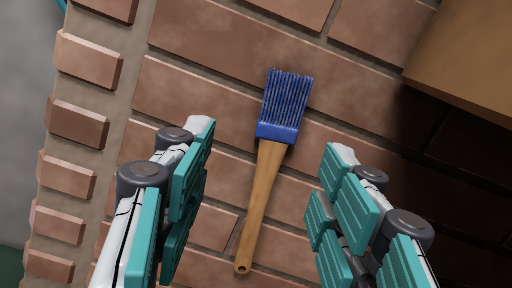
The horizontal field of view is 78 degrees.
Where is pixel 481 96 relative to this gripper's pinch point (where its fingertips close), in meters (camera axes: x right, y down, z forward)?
(0.110, -0.045, 0.010)

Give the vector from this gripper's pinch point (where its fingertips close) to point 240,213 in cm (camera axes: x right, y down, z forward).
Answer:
(-1.8, 4.6, 15.9)

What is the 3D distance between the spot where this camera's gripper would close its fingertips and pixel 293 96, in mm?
122

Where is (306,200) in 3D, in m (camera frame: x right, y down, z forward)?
(0.048, 0.053, 0.297)

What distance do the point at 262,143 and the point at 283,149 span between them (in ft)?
0.062

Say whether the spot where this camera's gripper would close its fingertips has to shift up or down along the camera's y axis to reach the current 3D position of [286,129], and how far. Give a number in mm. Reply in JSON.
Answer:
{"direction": "up", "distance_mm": 34}

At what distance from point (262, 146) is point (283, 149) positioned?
1.8cm

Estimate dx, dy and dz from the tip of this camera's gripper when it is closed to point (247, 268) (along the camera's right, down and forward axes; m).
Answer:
(-0.012, 0.104, 0.169)

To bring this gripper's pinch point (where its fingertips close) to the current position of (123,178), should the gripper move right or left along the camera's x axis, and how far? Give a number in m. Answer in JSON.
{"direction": "left", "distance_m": 0.040}

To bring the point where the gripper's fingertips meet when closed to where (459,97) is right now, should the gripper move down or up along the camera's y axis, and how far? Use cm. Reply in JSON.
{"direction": "up", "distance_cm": 4.7}

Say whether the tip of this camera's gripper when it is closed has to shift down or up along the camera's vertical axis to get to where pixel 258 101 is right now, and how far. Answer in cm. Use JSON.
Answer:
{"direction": "up", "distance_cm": 5.7}

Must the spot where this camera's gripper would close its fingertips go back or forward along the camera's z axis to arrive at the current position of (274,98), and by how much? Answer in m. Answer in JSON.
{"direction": "forward", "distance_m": 0.104}

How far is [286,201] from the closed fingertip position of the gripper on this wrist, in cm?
15.6

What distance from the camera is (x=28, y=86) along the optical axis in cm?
122.0

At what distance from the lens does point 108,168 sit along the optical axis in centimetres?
29.1

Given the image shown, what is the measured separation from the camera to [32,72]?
3.936 feet

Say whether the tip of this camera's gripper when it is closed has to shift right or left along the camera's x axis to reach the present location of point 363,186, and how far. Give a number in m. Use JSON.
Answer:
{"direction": "right", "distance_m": 0.037}

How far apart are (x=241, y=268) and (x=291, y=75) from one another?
20.2 cm

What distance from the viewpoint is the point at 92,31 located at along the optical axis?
9.76 inches

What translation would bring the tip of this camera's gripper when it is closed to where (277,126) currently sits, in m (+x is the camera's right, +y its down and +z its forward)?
(0.015, -0.036, 0.112)
